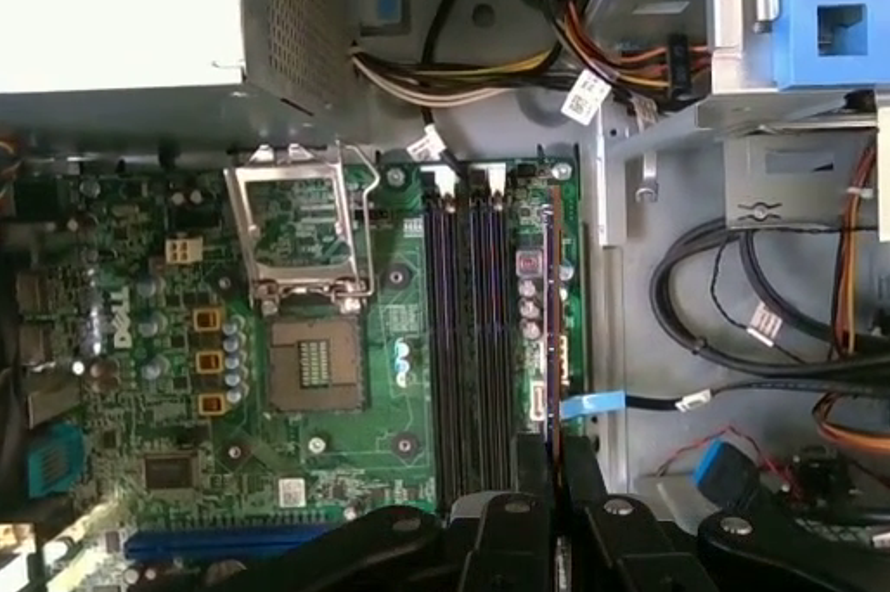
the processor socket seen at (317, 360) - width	3.9 cm.
